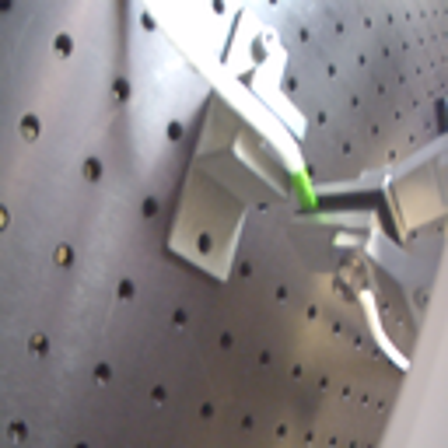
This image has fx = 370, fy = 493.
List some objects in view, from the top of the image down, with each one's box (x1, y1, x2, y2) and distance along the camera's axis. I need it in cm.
- silver metal bracket: [168, 10, 308, 280], 13.3 cm
- silver metal block: [168, 94, 290, 280], 13.4 cm

